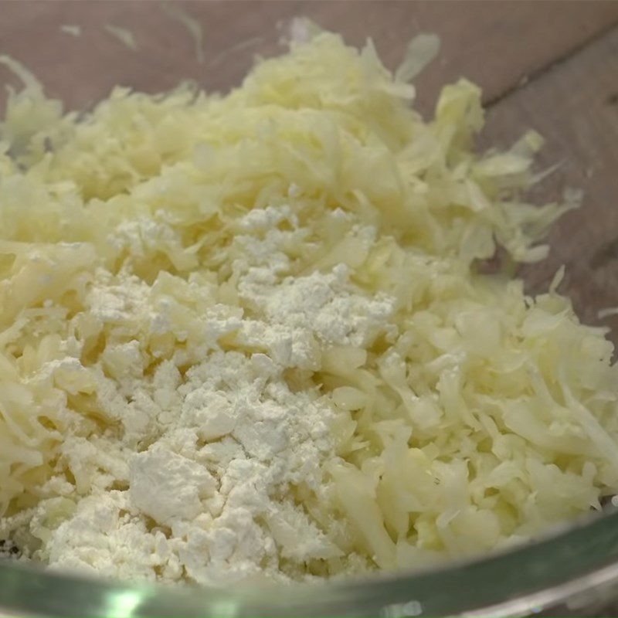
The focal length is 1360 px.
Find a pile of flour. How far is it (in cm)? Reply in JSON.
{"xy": [208, 426], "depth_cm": 30.4}
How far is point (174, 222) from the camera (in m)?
0.343
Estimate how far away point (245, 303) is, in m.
0.330
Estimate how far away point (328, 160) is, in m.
0.353
